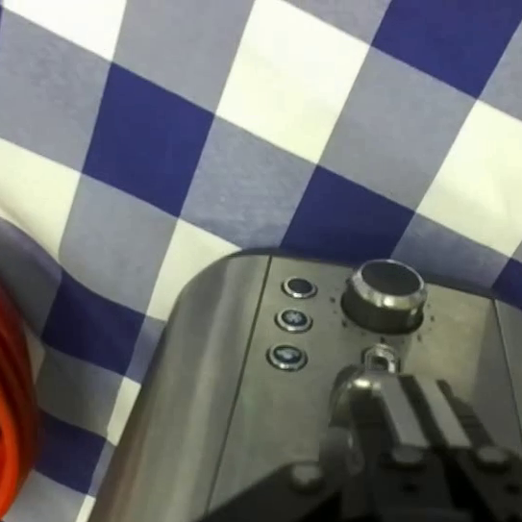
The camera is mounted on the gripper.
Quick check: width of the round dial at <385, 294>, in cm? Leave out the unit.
2.4
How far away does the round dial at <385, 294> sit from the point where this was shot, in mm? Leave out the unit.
211
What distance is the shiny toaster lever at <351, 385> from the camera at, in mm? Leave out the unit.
185
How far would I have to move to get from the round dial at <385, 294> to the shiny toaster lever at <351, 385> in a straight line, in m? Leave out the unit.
0.039
